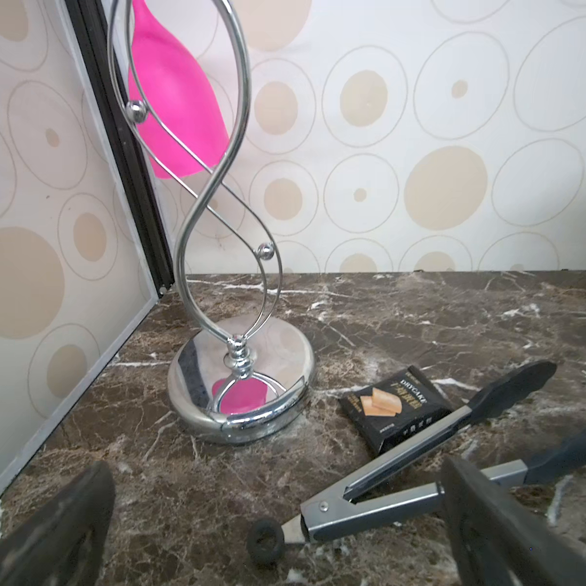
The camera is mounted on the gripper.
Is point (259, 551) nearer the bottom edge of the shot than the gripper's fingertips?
Yes.
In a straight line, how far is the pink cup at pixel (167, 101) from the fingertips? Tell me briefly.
Close to 28.8 cm.
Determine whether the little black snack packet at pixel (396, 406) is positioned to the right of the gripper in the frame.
Yes
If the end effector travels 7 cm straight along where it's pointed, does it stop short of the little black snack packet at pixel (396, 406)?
Yes
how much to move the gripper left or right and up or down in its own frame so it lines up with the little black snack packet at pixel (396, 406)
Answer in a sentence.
The gripper should go 9.6 cm to the right and 10.6 cm down.
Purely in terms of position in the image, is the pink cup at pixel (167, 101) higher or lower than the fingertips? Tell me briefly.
In the image, the pink cup at pixel (167, 101) appears higher than the fingertips.
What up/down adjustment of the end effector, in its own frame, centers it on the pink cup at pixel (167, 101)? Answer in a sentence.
The gripper's vertical error to the pink cup at pixel (167, 101), expressed in its own frame, is 9.8 cm up.
